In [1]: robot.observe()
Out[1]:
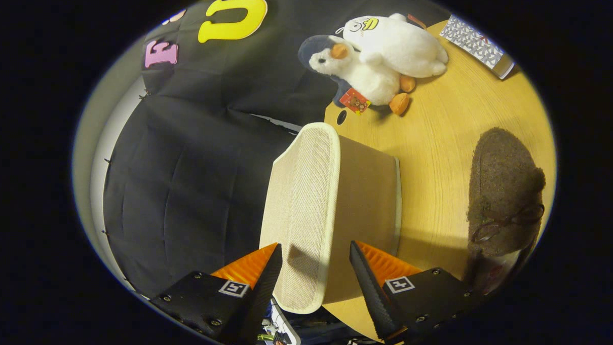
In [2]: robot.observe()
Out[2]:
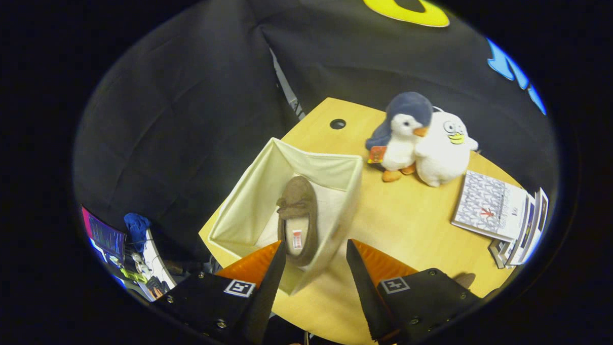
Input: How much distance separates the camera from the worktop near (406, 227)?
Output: 0.315 m
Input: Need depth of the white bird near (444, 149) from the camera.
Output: 0.255 m
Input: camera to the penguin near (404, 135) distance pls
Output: 0.279 m
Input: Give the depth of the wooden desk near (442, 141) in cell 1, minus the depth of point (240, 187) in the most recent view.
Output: -0.124 m
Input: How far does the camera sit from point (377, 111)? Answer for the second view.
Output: 0.549 m
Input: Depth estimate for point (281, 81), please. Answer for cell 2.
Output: 0.811 m
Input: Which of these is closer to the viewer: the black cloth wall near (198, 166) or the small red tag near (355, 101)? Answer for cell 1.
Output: the small red tag
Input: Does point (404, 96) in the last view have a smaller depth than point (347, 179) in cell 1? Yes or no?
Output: no
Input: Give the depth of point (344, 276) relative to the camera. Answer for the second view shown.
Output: 0.298 m
